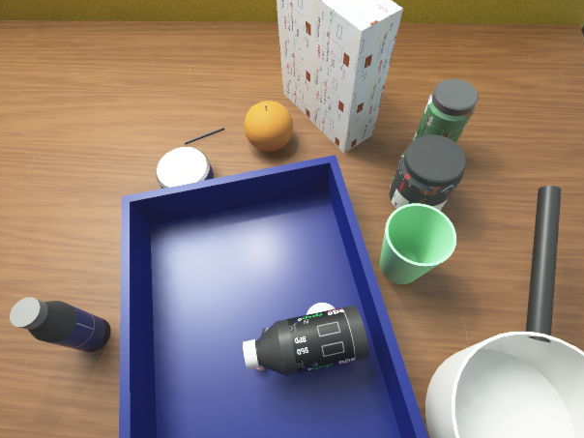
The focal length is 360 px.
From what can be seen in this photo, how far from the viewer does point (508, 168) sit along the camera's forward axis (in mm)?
576

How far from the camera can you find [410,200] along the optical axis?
1.651ft

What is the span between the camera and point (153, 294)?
500 millimetres

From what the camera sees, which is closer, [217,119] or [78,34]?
[217,119]

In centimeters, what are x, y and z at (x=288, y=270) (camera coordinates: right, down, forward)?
(-0.5, 7.2, 50.9)

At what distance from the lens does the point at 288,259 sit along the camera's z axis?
20.33 inches

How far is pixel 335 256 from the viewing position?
20.30 inches

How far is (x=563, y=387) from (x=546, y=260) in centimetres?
15.3

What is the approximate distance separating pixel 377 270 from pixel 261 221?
0.183m

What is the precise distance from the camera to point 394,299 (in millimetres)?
488

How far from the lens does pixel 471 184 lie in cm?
56.6

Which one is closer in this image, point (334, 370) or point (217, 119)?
point (334, 370)

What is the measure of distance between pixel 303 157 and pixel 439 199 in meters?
0.226

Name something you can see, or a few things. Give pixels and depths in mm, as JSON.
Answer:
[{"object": "cup", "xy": [415, 242], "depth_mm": 492}, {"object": "can", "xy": [183, 167], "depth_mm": 558}, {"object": "bottle", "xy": [61, 324], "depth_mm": 389}]

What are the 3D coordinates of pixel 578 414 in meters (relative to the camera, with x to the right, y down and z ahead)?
(0.317, 0.216, 0.401)

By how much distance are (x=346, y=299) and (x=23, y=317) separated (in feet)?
1.200

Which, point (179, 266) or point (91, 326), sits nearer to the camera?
point (91, 326)

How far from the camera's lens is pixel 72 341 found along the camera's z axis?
16.36 inches
